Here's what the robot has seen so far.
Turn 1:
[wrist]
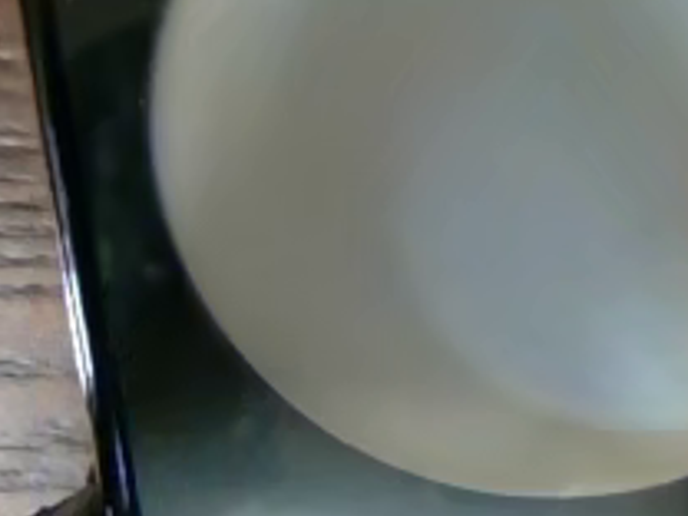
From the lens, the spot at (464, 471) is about 8.8 centimeters away.
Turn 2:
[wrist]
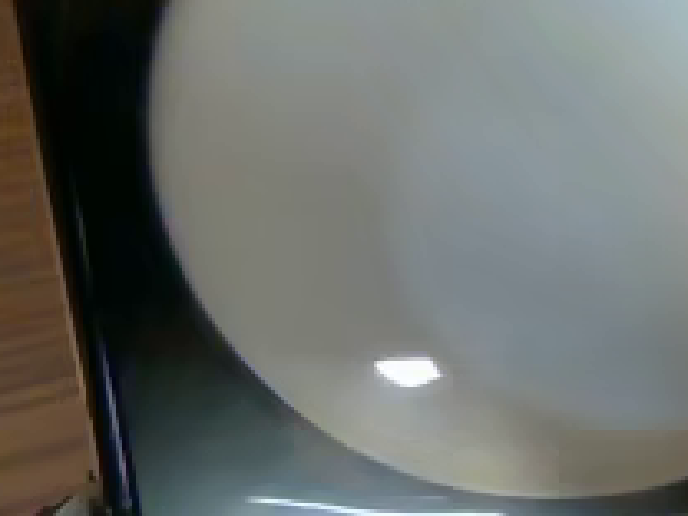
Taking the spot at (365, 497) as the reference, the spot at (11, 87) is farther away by 3.0 centimeters.
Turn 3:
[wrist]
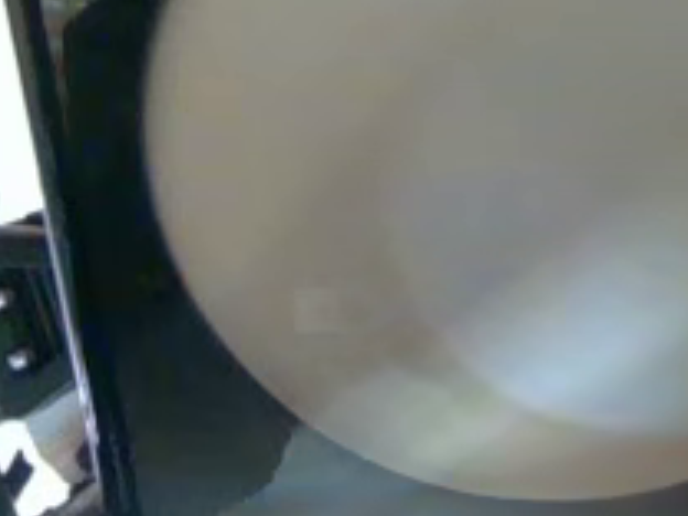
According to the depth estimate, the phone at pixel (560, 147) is 7.5 centimeters from the camera.
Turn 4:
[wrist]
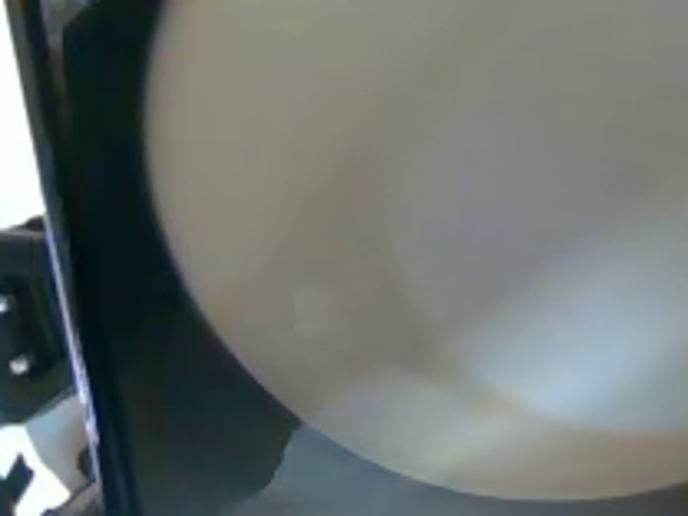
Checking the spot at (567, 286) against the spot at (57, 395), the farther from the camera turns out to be the spot at (57, 395).
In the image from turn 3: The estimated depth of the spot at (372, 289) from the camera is 8.2 centimeters.
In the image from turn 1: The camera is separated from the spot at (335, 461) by 9.1 centimeters.
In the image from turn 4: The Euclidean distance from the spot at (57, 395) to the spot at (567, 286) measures 33.3 centimeters.
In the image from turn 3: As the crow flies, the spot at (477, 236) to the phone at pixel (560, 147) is 0.9 centimeters.
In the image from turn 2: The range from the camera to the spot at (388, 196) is 7.9 centimeters.
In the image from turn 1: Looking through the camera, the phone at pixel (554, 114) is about 7.2 centimeters away.
